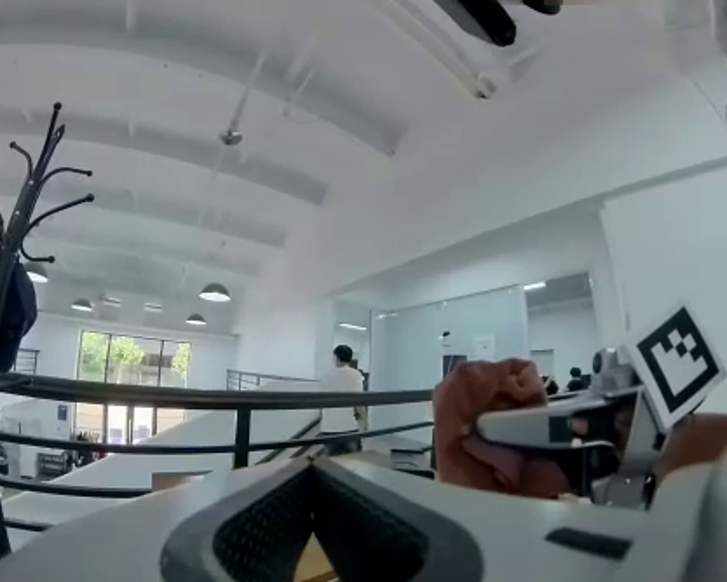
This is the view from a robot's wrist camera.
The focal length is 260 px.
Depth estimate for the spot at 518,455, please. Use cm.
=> Approximately 17.6 cm.
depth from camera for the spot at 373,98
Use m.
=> Maybe 2.605 m.
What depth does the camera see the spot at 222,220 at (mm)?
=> About 4374 mm from the camera.
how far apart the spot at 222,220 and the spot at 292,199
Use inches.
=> That's roughly 57.1 in.
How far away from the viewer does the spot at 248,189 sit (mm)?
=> 3774 mm from the camera.
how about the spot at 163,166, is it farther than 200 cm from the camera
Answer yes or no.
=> yes
